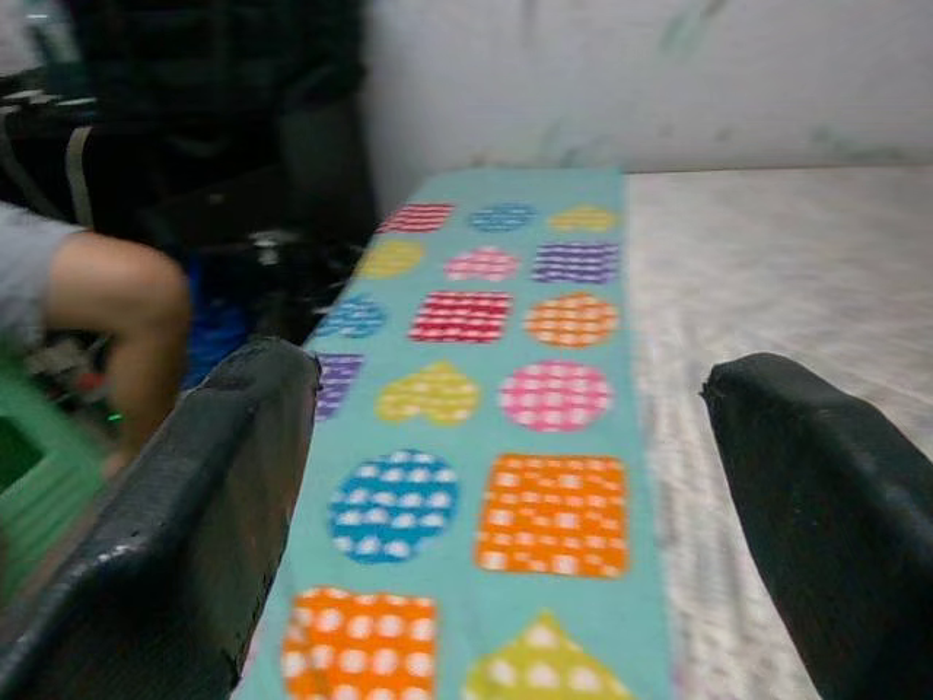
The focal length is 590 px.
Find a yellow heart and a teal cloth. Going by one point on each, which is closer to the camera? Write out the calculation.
Yellow heart: pixel (439, 393), depth ≈ 71.5 cm
Teal cloth: pixel (614, 616), depth ≈ 46.5 cm
Depths: 46.5 < 71.5
Closer: teal cloth
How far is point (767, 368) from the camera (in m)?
0.090
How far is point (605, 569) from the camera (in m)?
0.498
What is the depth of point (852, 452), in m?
0.068
